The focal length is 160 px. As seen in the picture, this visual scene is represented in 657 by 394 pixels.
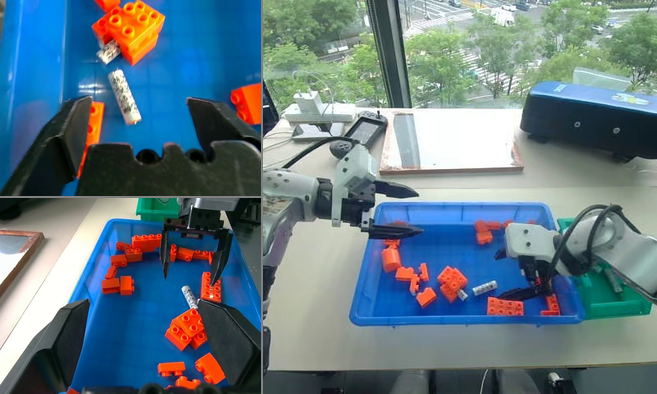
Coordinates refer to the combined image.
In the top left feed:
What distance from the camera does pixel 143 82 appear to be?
0.163 metres

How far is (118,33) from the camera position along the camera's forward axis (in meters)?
0.139

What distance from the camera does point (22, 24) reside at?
10.4 cm

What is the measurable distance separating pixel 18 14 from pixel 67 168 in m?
0.101

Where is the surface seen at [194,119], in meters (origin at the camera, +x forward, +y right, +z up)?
(0.098, 0.040, -0.013)

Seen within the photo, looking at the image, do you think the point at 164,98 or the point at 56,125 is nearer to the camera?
the point at 56,125

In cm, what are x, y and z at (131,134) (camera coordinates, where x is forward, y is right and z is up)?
(15.3, 0.3, -3.5)

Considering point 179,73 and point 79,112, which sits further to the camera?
point 179,73

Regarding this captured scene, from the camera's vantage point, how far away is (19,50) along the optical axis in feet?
0.328

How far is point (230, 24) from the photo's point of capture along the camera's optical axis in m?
0.179

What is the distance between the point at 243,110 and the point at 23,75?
0.179m

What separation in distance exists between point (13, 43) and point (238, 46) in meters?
0.205

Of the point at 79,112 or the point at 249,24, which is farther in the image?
the point at 249,24

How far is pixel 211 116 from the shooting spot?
7.6cm

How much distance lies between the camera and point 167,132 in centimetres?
15.4

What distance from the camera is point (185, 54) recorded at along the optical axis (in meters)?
0.169

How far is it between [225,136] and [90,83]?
128 mm
